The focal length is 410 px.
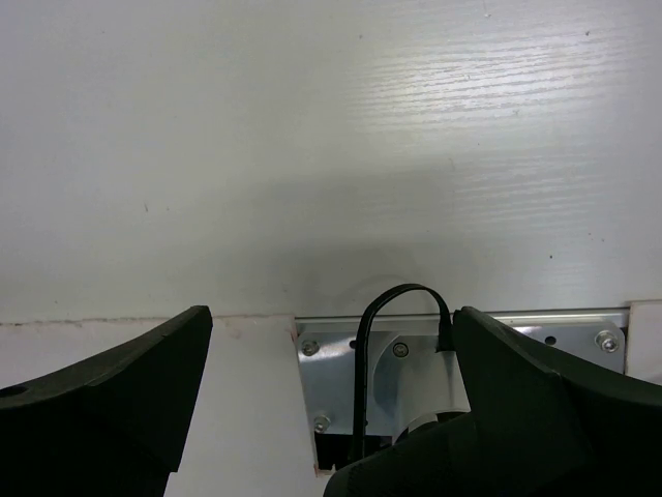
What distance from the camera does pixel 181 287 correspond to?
292mm

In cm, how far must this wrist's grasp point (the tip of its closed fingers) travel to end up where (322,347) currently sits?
12.8

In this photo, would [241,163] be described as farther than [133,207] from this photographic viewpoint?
No

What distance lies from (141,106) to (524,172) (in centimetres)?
24.2

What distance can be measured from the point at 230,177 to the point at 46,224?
0.514ft

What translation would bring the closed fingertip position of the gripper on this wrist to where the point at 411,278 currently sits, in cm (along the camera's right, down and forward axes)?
(4.8, -0.6, 10.8)

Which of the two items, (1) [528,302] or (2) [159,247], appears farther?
(2) [159,247]

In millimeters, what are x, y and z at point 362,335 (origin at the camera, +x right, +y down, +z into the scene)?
(15, 51, 252)

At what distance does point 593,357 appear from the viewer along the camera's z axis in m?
0.216

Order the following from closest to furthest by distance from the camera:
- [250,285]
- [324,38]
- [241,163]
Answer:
[324,38] → [241,163] → [250,285]

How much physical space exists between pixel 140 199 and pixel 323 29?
165mm

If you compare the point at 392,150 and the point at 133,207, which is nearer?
the point at 392,150

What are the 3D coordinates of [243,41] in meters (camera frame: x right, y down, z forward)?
(-0.057, -0.126, 0.240)

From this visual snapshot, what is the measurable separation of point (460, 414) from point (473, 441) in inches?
2.39

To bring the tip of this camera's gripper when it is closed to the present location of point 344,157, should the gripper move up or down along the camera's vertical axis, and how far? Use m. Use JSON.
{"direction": "up", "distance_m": 0.079}

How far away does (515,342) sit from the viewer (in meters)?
0.102

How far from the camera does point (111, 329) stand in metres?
0.309

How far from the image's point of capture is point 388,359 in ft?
0.796

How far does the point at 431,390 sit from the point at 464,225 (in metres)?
0.097

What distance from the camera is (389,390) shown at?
0.247 metres

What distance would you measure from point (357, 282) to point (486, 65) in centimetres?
14.6

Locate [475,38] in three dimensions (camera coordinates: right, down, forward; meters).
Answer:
(0.073, -0.115, 0.216)

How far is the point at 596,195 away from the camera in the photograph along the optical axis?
22.4 centimetres

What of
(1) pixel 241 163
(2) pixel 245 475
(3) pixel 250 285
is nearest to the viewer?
(1) pixel 241 163

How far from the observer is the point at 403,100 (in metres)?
0.231

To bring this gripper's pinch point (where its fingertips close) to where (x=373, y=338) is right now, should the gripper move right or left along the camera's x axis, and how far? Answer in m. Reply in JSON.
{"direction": "right", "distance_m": 0.025}

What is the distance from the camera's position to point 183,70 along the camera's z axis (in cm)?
25.2
